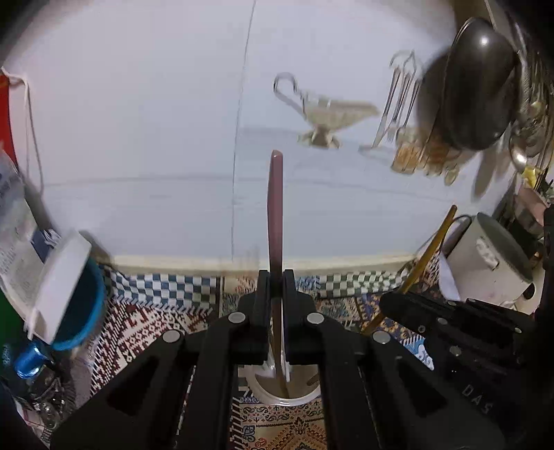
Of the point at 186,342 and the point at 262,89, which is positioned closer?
the point at 186,342

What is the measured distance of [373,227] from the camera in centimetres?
34.9

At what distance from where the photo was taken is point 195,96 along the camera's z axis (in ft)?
0.60

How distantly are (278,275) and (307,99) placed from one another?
18.8 cm

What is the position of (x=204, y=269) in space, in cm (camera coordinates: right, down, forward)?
(-12.1, 7.7, 33.7)

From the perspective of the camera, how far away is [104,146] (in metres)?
0.19

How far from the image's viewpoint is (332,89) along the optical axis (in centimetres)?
19.6

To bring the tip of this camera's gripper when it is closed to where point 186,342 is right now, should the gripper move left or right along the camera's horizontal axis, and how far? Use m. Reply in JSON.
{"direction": "left", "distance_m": 0.033}

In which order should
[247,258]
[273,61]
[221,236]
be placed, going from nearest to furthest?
[273,61] → [221,236] → [247,258]

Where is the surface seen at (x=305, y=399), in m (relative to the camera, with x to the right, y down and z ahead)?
(0.029, 0.181, 0.161)

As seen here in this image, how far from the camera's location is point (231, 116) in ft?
0.67

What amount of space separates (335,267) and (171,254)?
0.965 feet

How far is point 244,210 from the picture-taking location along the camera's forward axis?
0.29m

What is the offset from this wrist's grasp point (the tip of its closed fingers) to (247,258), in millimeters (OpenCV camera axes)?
(-49, 25, 219)

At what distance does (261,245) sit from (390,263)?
0.942 feet

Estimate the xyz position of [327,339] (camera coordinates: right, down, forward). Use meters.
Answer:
(0.018, 0.041, 0.065)

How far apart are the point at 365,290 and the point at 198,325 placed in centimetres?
31.6

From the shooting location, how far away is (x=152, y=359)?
5.0 centimetres

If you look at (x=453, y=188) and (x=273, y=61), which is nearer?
(x=273, y=61)

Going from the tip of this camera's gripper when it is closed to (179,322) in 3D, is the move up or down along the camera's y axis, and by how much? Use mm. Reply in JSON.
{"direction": "down", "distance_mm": 124}

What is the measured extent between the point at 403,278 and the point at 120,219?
1.826 ft

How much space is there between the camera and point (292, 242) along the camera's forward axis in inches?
13.43

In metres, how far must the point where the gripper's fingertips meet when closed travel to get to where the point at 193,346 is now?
0.07

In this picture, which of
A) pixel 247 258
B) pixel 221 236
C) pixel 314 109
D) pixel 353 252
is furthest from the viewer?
pixel 353 252

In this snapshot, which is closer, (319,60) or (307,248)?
(319,60)

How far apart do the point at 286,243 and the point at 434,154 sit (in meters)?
0.29

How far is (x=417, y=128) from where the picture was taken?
23.4 centimetres
